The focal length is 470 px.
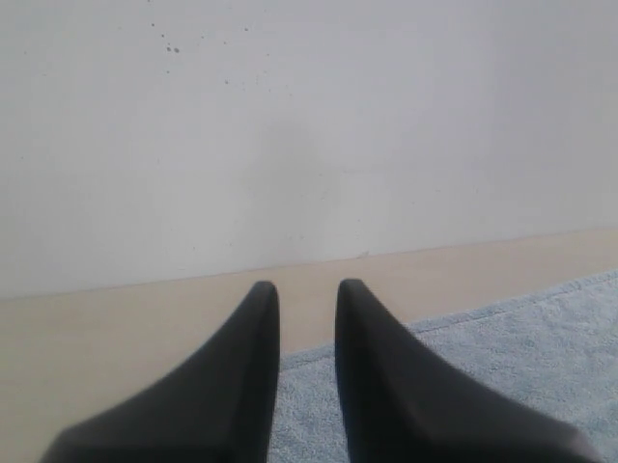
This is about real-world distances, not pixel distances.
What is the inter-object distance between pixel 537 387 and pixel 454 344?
97 millimetres

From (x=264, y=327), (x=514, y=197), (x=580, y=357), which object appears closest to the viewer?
(x=264, y=327)

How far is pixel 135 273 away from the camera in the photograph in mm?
691

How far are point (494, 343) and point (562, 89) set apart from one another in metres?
0.490

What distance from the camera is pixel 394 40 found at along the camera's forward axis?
2.290ft

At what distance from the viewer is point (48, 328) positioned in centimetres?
58.1

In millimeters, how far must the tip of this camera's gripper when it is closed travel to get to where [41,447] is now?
402

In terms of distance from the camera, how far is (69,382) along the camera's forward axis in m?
0.487

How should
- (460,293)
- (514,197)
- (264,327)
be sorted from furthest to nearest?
(514,197) > (460,293) > (264,327)

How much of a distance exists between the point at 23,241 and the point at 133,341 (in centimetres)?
21.5

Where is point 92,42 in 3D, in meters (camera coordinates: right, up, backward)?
(-0.261, 0.203, -0.583)

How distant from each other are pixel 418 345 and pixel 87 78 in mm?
615

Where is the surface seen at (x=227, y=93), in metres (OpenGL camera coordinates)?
(-0.109, 0.160, -0.653)

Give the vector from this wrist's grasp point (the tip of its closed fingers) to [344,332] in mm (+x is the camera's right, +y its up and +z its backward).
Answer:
(7, 4, 11)

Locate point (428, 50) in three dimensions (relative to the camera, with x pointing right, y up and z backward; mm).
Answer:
(182, 240, -718)

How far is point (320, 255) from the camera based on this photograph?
2.568 ft

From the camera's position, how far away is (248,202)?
0.710m

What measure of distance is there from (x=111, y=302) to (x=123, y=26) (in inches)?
14.06

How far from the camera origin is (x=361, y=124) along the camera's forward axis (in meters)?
0.727

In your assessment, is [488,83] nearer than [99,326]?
No

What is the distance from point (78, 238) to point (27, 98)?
0.189 m

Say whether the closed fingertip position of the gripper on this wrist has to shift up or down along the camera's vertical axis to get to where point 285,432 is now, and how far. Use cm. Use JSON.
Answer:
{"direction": "down", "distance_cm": 16.5}

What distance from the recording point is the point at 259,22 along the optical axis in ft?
2.090

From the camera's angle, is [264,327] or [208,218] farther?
[208,218]

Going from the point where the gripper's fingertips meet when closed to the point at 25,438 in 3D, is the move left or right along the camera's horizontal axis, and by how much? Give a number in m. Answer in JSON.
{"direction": "left", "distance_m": 0.244}

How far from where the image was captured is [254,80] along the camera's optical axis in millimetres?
659

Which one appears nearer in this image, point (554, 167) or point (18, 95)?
point (18, 95)
